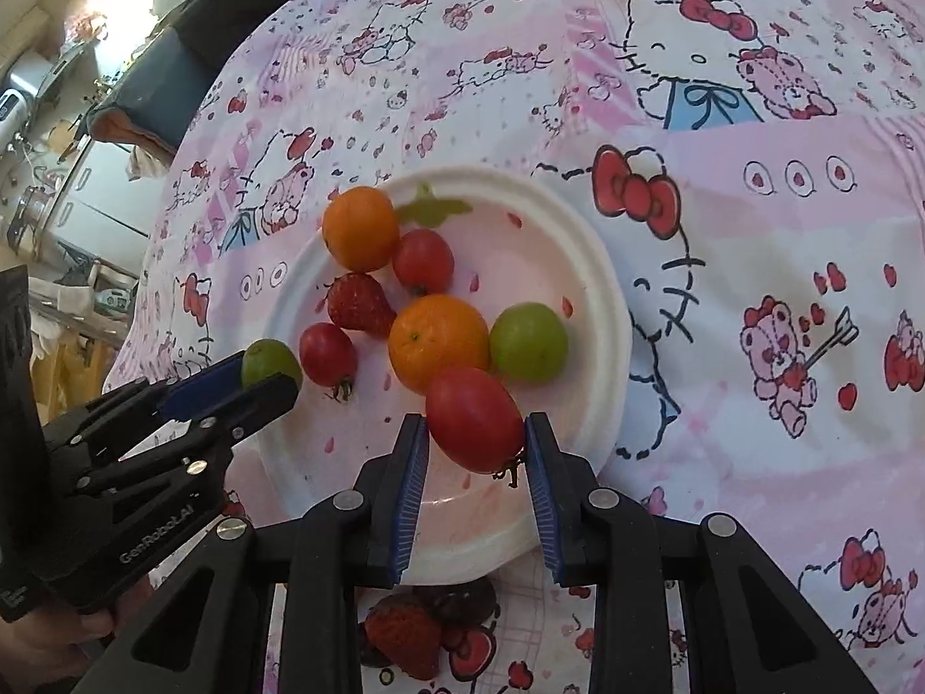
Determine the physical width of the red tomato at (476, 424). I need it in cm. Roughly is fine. Roughly 4 centimeters.
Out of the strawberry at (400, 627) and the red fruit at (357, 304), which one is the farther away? The red fruit.
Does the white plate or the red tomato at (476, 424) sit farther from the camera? The white plate.
